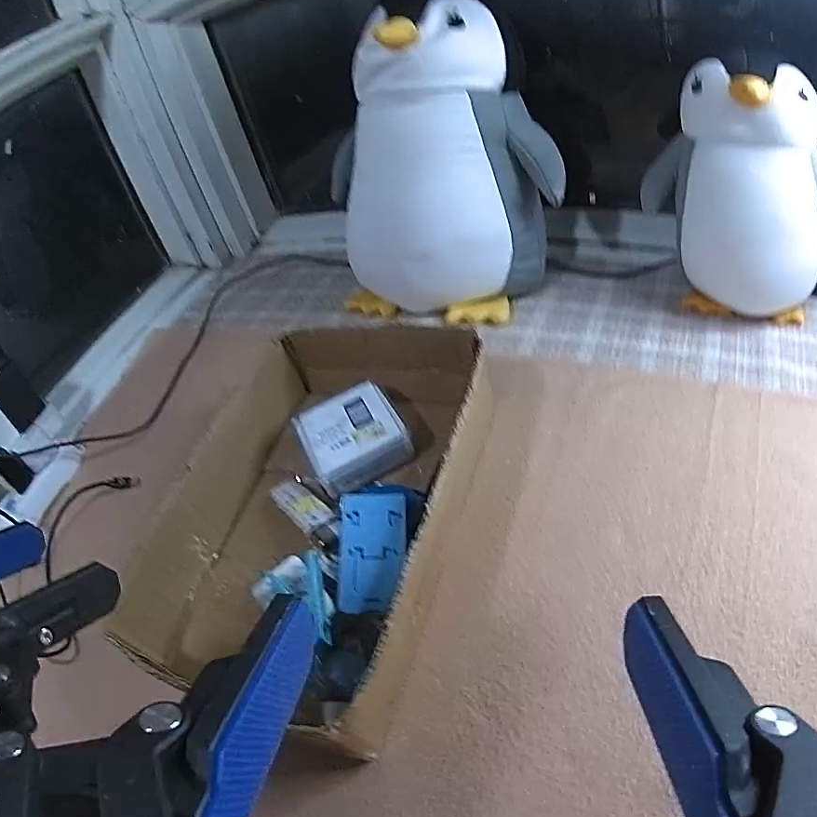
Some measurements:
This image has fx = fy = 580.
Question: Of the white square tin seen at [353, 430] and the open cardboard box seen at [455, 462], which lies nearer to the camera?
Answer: open cardboard box

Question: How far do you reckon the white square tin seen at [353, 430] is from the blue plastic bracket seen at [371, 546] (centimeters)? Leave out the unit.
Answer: 9.3

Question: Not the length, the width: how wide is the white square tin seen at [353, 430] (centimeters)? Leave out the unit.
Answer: 7.1

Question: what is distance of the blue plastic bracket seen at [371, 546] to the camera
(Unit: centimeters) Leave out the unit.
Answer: 31.9

